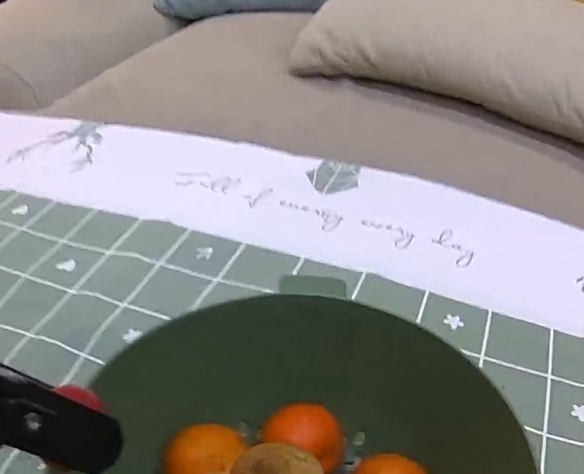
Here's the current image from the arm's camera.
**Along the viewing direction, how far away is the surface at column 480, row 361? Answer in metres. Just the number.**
0.352

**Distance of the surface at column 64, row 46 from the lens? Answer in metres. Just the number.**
0.800

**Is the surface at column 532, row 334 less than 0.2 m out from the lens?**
No

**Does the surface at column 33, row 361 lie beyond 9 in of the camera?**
Yes

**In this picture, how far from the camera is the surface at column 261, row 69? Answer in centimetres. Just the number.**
73.1

